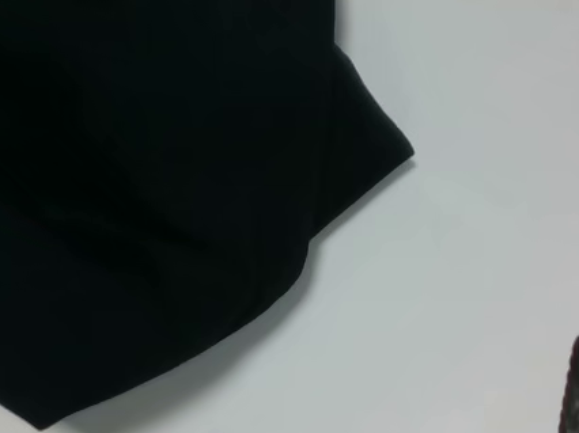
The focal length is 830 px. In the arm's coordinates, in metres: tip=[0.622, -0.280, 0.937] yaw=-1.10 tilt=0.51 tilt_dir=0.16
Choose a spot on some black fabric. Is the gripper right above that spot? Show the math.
Black fabric: pixel (82, 118)
Where the gripper would land: (133, 321)
Gap right in the picture ≈ -0.018 m
Gap up in the picture ≈ 0.072 m
Picture right, in the arm's axes = (cos(yaw), sin(yaw)) = (cos(-1.10), sin(-1.10)) = (0.454, -0.891)
Picture up, in the arm's axes = (-sin(yaw), cos(yaw)) = (0.891, 0.454)
Move = gap right × picture right + gap up × picture up = -0.018 × (0.454, -0.891) + 0.072 × (0.891, 0.454) = (0.056, 0.049) m
New position = tip + move = (0.622, -0.280) + (0.056, 0.049) = (0.678, -0.231) m
Distance to move = √(0.056² + 0.049²) = 0.074 m
Lined up (within 0.02 m)? 0.074 ≥ 0.02, so no
